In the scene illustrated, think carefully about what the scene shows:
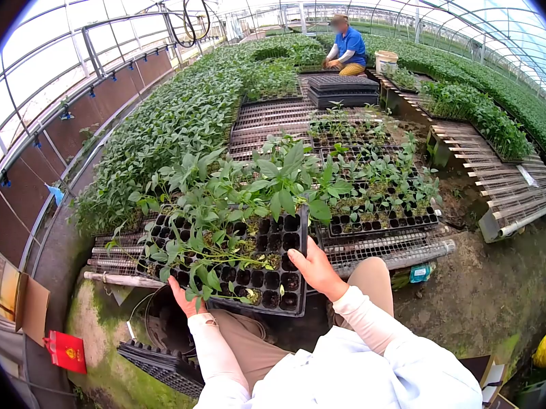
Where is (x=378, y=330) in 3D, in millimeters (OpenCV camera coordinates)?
(193, 233, 301)

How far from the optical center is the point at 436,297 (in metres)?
0.794

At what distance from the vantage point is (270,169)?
352 mm

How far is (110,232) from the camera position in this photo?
1060mm

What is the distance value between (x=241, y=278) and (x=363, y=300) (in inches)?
11.63

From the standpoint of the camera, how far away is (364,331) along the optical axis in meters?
0.326

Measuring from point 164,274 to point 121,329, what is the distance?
1.199m

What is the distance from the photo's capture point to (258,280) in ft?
1.562

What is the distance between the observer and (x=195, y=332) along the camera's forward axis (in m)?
0.428

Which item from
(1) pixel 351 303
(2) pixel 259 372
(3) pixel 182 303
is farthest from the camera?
(3) pixel 182 303

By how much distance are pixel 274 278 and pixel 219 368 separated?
0.254 meters

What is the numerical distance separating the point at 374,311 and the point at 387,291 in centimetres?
20.0

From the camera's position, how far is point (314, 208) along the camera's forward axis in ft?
1.228

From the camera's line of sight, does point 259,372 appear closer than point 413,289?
Yes

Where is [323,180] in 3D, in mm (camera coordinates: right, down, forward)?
(156, -73, 631)

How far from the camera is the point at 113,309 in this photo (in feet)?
3.497

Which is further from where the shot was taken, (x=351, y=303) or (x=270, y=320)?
(x=270, y=320)

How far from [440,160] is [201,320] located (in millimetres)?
2098

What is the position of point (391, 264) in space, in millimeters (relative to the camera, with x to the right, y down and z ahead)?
(461, 233, 704)

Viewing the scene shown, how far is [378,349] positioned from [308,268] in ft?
0.756

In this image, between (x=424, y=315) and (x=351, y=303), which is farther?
(x=424, y=315)

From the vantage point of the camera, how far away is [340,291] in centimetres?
35.5

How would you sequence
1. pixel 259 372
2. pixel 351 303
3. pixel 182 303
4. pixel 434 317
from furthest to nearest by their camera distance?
pixel 434 317, pixel 182 303, pixel 259 372, pixel 351 303
